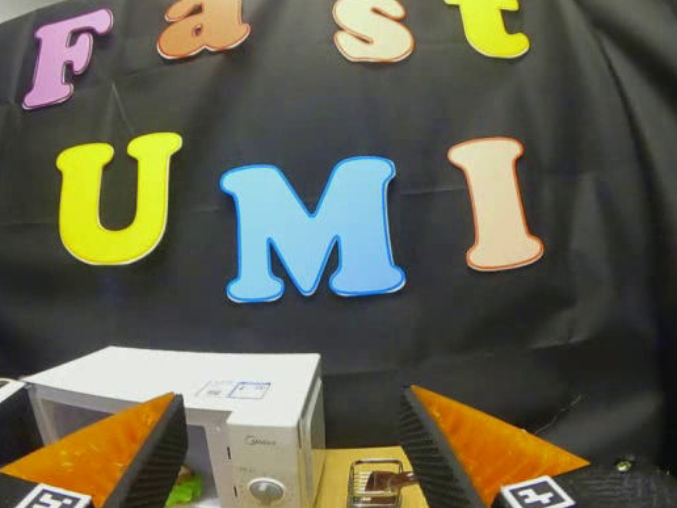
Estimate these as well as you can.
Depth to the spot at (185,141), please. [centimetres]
approximately 80.7 centimetres
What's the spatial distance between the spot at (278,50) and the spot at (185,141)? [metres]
approximately 0.313 metres
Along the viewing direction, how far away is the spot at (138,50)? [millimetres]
approximately 822 millimetres
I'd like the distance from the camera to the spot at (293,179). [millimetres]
approximately 807 millimetres
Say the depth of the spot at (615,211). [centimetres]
approximately 76.0 centimetres
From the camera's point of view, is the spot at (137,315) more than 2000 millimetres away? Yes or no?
no
